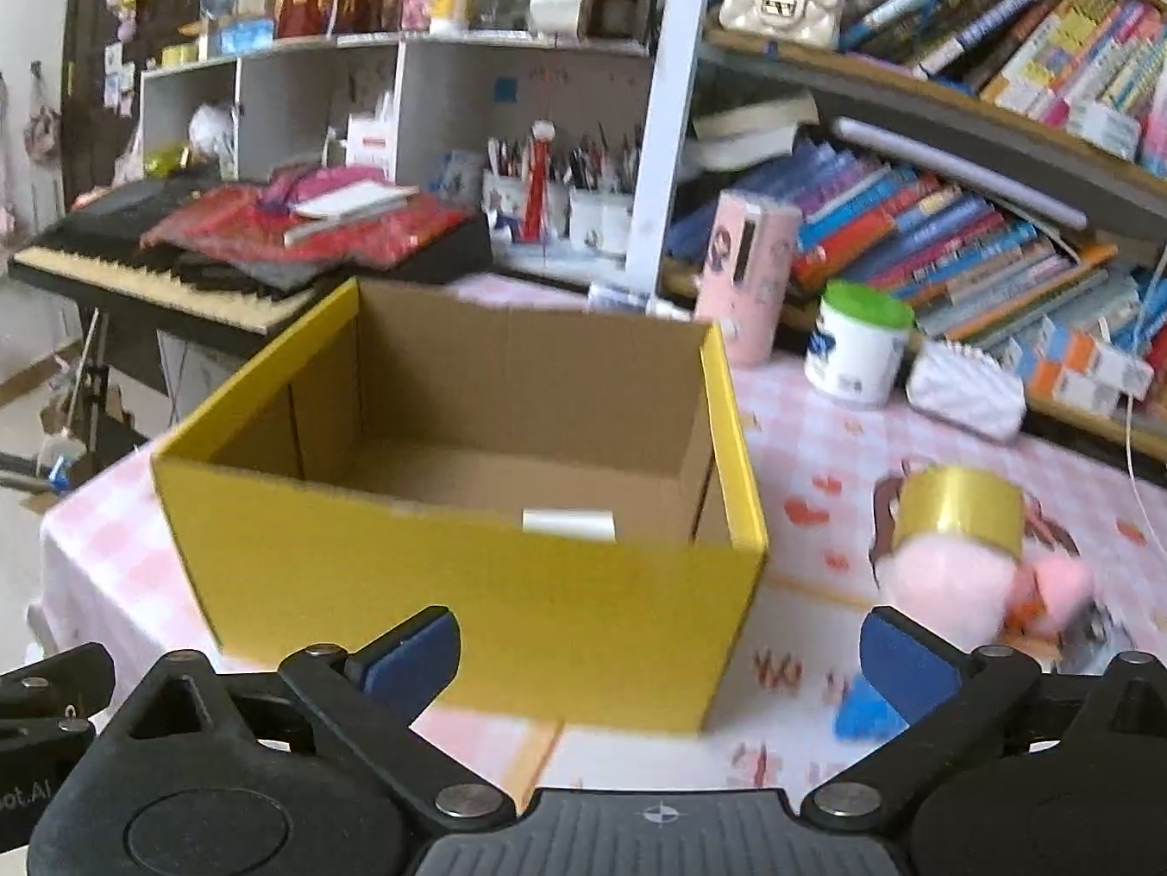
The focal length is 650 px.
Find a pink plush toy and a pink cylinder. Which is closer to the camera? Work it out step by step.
Pink plush toy: pixel (948, 586), depth ≈ 29.2 cm
Pink cylinder: pixel (749, 275), depth ≈ 57.6 cm
Comparison: 29.2 < 57.6
Closer to the camera: pink plush toy
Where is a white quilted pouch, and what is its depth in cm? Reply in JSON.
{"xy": [965, 396], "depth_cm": 57.5}
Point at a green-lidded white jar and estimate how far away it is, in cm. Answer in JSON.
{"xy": [857, 344], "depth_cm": 56.4}
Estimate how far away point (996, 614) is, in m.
0.289
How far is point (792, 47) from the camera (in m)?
0.540
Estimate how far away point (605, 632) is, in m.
0.230
